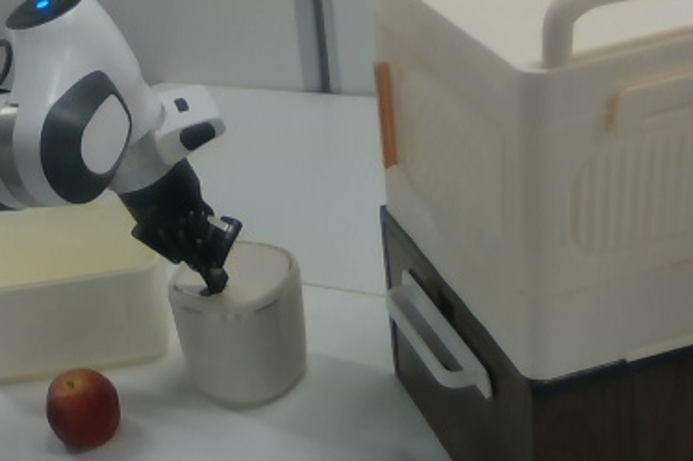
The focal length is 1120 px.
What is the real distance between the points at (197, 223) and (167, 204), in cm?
4.3
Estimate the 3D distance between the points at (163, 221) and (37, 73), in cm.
20.8
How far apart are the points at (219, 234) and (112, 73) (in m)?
0.21
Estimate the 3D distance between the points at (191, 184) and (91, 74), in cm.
17.3
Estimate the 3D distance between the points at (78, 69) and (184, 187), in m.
0.18
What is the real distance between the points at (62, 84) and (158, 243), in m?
0.27
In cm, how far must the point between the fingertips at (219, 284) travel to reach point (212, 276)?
2.6
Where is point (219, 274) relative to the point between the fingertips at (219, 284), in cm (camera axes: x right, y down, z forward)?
0.1, -0.8, -2.6
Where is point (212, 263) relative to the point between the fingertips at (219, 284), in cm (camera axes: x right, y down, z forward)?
-0.4, -1.8, -5.2
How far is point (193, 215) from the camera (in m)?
1.07
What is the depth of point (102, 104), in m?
0.91
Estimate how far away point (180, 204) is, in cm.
105.4
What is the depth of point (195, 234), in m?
1.09
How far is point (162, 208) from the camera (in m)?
1.05
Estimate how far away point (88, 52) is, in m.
0.92
